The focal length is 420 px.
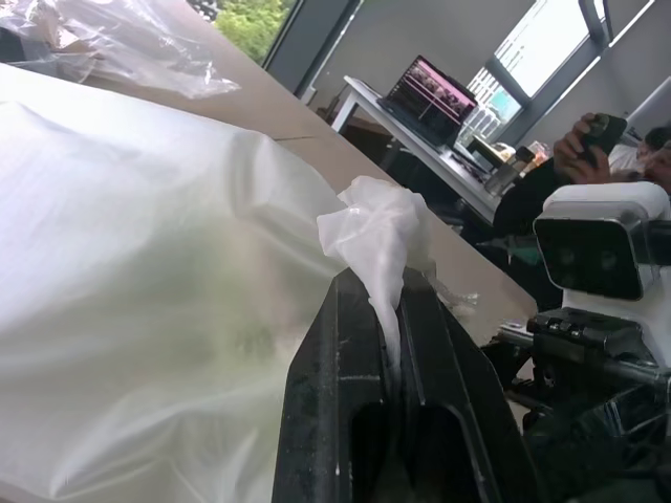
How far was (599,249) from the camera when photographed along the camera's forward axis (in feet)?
0.52

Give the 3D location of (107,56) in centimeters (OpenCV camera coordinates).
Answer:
(-18.1, -15.4, 32.5)

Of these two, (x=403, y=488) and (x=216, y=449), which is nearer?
(x=403, y=488)

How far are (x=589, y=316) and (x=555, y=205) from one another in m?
0.05

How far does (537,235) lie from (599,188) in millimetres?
29

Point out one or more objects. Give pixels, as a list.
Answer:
- laptop (433, 93)

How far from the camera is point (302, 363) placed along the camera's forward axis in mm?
64

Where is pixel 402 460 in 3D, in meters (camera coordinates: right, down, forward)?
(0.010, 0.032, 0.062)

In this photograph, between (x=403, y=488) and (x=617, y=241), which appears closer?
(x=403, y=488)

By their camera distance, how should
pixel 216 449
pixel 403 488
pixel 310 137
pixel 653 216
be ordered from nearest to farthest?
pixel 403 488 → pixel 216 449 → pixel 653 216 → pixel 310 137

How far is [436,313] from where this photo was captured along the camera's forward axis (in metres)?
0.07

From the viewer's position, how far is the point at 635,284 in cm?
15.1

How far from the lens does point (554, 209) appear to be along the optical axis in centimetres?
16.9

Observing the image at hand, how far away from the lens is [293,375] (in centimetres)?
6.3

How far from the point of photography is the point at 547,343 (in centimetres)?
16.5

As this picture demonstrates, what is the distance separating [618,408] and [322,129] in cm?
55.4

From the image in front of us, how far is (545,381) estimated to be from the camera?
168mm
